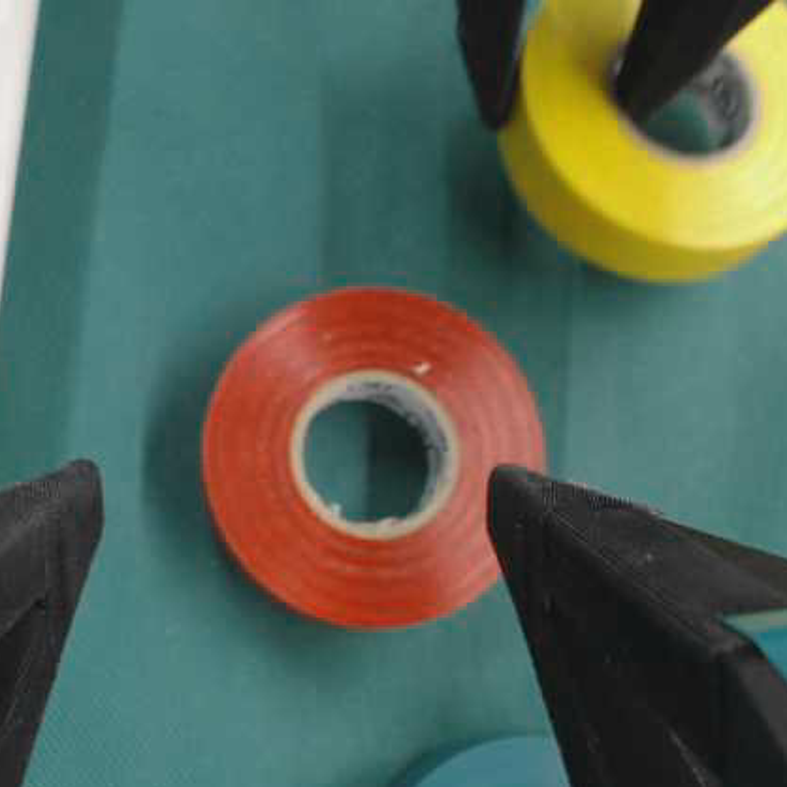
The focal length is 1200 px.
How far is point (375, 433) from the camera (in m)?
0.274
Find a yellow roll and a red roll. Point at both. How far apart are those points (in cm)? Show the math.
Yellow roll: pixel (652, 211), depth ≈ 25.1 cm
Red roll: pixel (396, 349), depth ≈ 25.9 cm
Offset across the image ≈ 6.0 cm
Depth offset = 25.9 − 25.1 = 0.8 cm
Distance = √(offset across the image² + depth offset²) = √(6.0² + 0.8²) = 6.1 cm
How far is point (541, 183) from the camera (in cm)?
25.8
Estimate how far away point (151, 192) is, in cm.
27.9
